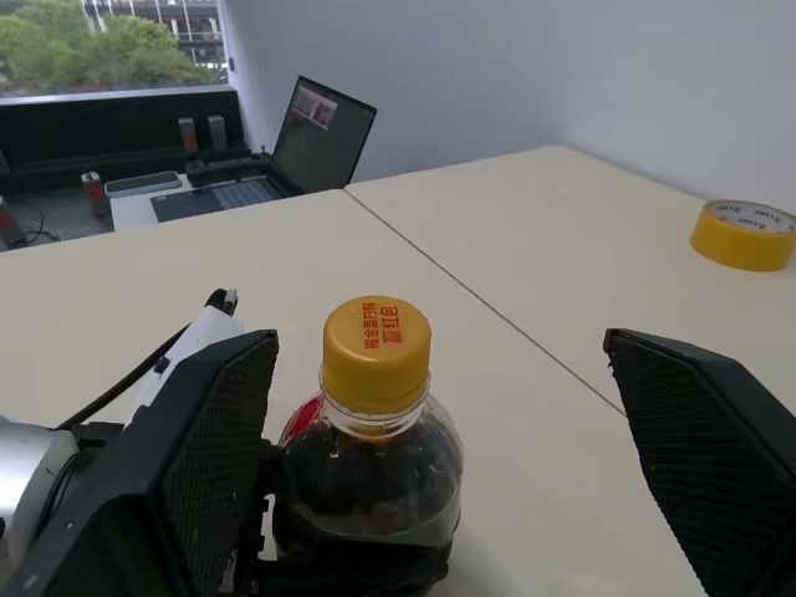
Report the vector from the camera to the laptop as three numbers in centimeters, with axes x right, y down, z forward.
(-12.7, -32.8, 87.3)
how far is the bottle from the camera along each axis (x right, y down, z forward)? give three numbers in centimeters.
(-0.7, 4.0, 13.5)
